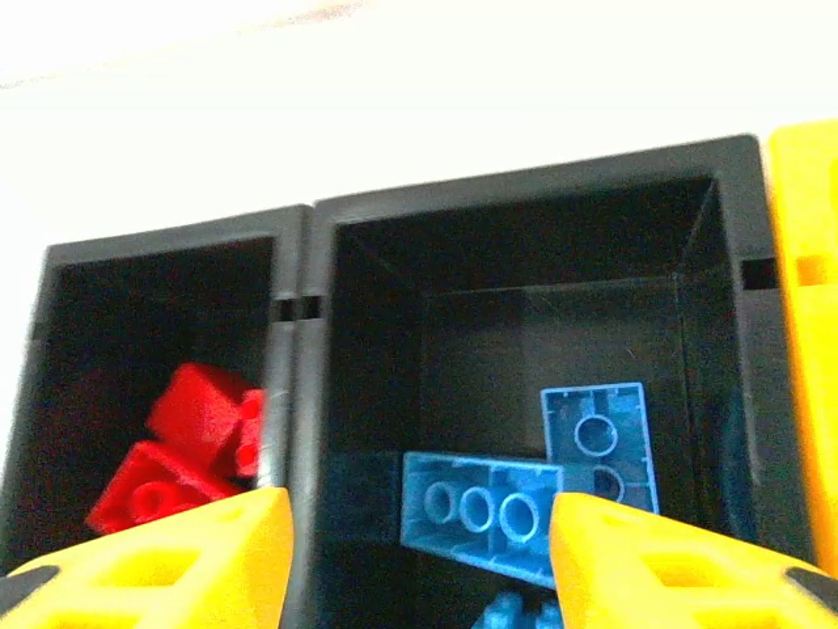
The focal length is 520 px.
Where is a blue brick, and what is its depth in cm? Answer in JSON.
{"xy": [473, 510], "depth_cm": 16.6}
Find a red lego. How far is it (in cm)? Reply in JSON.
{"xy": [197, 416], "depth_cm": 21.1}
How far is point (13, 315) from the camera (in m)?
0.322
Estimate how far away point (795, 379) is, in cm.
10.8
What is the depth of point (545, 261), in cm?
18.0
